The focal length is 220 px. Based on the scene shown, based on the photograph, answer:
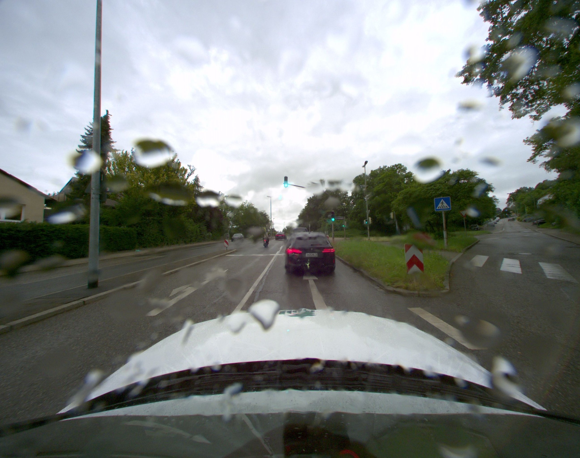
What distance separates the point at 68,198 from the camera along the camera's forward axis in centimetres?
2256

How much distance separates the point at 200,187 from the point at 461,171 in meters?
33.7

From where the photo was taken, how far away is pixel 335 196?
57.7m

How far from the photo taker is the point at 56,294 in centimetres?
538

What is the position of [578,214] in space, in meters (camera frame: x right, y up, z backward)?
(27.15, 1.23, -20.69)

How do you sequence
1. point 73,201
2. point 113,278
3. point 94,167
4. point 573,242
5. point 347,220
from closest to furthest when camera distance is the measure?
point 94,167
point 113,278
point 573,242
point 73,201
point 347,220

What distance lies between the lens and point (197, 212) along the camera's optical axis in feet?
119

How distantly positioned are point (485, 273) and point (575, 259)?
5.79 m

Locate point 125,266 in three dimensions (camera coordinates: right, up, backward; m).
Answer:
(-8.27, -1.90, -10.68)

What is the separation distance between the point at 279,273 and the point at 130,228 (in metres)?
18.8

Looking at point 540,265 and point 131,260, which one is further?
point 131,260

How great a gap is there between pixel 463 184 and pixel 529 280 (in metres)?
12.0

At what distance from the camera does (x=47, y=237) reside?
12644 millimetres

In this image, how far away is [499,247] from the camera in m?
13.9

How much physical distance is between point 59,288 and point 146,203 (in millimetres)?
16709

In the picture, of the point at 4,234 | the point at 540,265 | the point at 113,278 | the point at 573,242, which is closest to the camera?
the point at 113,278

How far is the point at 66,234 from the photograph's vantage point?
44.9ft

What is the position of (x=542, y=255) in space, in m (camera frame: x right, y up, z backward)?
(11.57, -1.27, -10.10)

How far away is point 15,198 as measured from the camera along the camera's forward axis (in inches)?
688

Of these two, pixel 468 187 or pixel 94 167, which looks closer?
pixel 94 167

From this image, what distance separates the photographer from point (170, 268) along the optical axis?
28.6 feet

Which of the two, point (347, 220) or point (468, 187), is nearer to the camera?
point (468, 187)

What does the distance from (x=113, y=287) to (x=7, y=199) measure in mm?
21266
